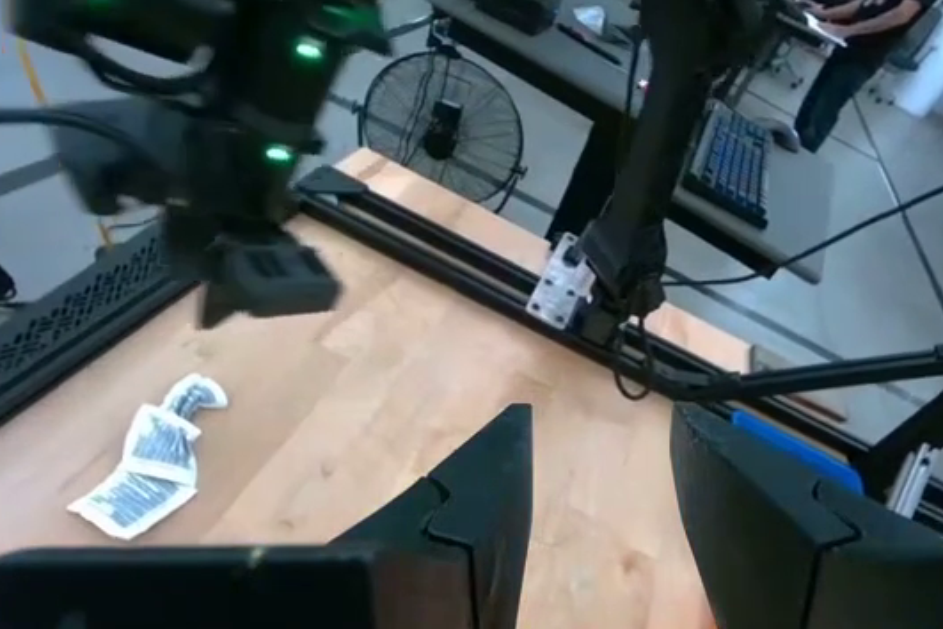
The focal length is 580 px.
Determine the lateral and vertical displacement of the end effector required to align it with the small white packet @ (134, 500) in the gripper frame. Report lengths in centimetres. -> left by 28.8 centimetres, down by 18.7 centimetres
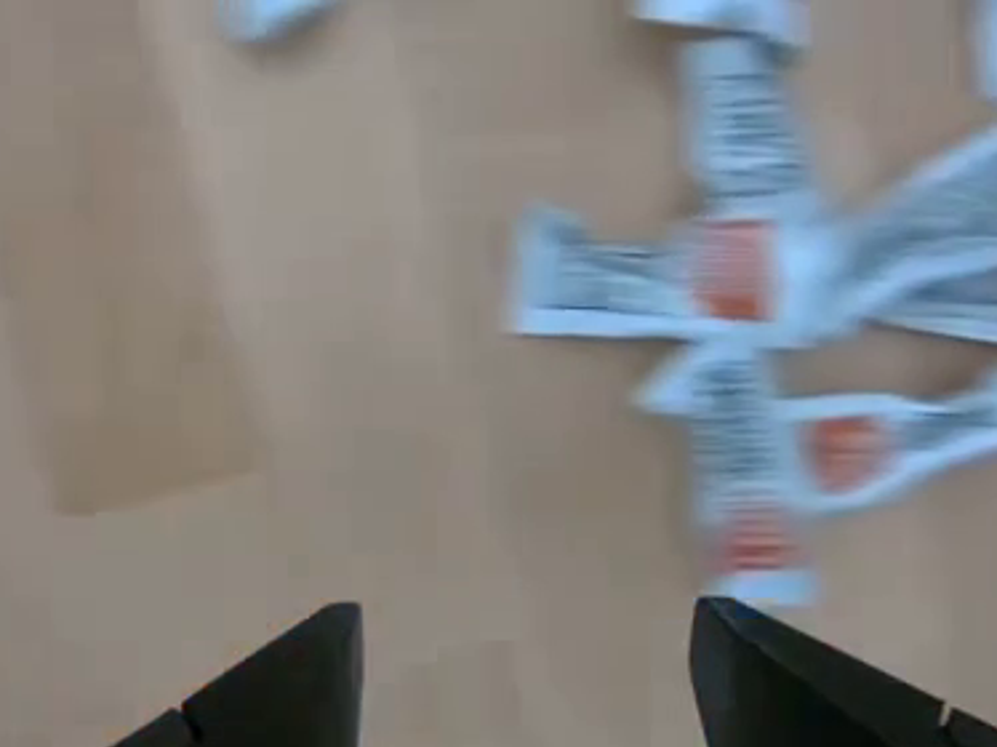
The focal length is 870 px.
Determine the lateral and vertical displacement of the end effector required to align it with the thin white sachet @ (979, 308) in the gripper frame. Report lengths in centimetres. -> right by 10.5 centimetres, up by 2.6 centimetres
